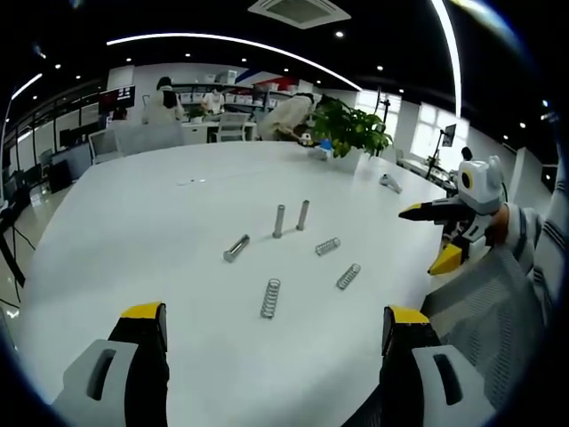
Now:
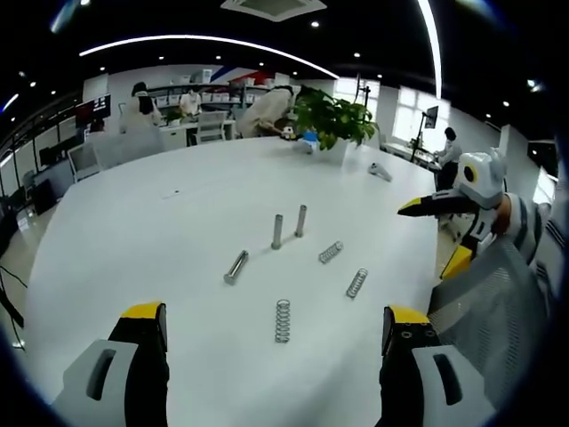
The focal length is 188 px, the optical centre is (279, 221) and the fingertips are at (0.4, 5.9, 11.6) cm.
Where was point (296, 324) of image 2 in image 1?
[284, 304]
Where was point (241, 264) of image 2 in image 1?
[242, 246]
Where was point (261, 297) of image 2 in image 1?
[255, 276]
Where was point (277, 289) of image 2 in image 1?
[271, 271]
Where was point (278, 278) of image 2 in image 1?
[274, 262]
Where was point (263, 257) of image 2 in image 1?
[263, 243]
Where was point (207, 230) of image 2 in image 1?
[215, 216]
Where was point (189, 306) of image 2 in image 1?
[188, 281]
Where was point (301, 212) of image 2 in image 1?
[304, 206]
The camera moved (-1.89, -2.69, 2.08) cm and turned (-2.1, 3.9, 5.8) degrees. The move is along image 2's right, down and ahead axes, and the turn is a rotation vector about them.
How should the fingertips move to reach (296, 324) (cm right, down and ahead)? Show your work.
Match in image 1: (284, 304)
Lens distortion: too large to triangulate
Depth ≈ 19.4 cm
Right of the camera ≈ 2.0 cm
Down from the camera ≈ 11.9 cm
From the fingertips = (right, down, depth) - fingertips = (2.0, 11.9, 19.4) - (0.4, 5.9, 11.6) = (1.6, 6.0, 7.8) cm
Between the fingers? no
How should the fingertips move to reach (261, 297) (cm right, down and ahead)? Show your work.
Match in image 1: (255, 276)
Lens distortion: too large to triangulate
Depth ≈ 22.3 cm
Right of the camera ≈ -2.2 cm
Down from the camera ≈ 9.6 cm
From the fingertips = (right, down, depth) - fingertips = (-2.2, 9.6, 22.3) - (0.4, 5.9, 11.6) = (-2.6, 3.7, 10.7) cm
Between the fingers? no
